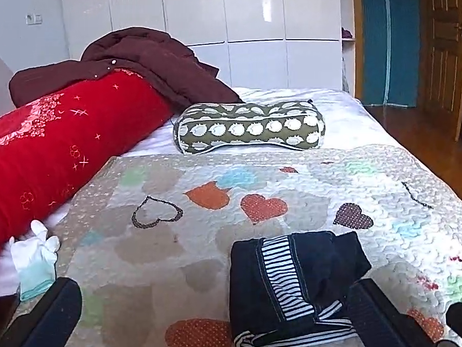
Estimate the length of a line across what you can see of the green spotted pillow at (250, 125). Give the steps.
True size ≈ 41.7 cm
Opposite edges: (172, 129), (325, 123)
Size in pixels = √((325 − 172)² + (129 − 123)²) = 153 px
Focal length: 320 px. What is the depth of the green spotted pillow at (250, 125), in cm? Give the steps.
Depth = focal length × true size / size in pixels = 320 × 41.7 / 153 = 87.2 cm
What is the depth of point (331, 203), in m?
0.57
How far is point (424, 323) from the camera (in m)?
0.31
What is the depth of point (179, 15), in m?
2.03
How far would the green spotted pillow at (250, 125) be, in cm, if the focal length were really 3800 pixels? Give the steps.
Depth = focal length × true size / size in pixels = 3800 × 41.7 / 153 = 1035.7 cm
